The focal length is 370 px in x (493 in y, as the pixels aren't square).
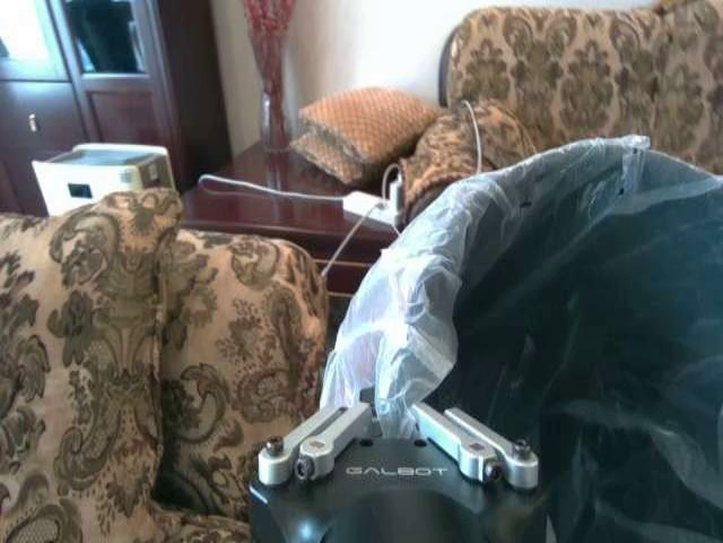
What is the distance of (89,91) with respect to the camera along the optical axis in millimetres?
1601

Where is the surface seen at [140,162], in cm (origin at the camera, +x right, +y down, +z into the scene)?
(-83.3, -30.7, 135.3)

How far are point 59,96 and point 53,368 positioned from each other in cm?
167.4

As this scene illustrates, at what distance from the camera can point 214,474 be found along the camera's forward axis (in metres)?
0.562

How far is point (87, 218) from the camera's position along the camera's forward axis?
1.717 ft

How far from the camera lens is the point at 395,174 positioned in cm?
116.8

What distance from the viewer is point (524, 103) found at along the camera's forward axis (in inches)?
53.15

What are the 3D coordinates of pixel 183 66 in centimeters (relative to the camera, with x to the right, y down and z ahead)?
(-78.5, -66.7, 157.4)

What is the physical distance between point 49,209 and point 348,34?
53.70 inches

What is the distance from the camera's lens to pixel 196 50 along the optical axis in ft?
5.408

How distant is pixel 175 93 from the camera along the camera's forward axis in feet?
5.050

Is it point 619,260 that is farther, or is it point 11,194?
point 11,194

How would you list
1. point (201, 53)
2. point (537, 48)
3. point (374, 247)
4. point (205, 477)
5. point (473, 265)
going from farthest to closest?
1. point (201, 53)
2. point (537, 48)
3. point (374, 247)
4. point (205, 477)
5. point (473, 265)

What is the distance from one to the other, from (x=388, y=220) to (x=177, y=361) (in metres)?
0.707

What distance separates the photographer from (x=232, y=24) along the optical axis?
176.2 centimetres

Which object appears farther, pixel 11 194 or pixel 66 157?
pixel 11 194

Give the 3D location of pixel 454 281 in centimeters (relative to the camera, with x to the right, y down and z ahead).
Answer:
(4.6, 0.3, 19.0)

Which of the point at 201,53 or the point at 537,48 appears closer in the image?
the point at 537,48

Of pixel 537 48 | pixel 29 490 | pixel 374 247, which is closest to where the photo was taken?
pixel 29 490

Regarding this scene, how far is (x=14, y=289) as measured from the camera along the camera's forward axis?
0.484 meters

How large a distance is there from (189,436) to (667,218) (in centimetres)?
59.7

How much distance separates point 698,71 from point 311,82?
59.91 inches

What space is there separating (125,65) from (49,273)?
1.406 meters
